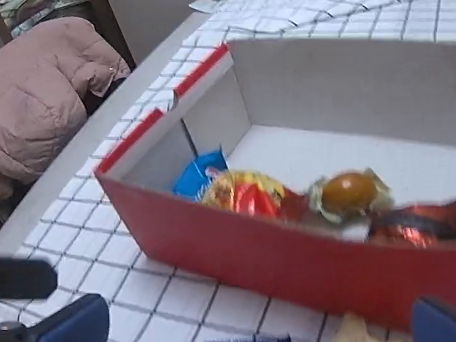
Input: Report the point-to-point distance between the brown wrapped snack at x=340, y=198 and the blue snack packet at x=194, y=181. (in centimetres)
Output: Roughly 13.2 centimetres.
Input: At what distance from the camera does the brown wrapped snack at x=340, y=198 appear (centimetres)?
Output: Roughly 38.2 centimetres.
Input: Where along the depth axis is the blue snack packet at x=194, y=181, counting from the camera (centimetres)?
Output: Roughly 41.9 centimetres.
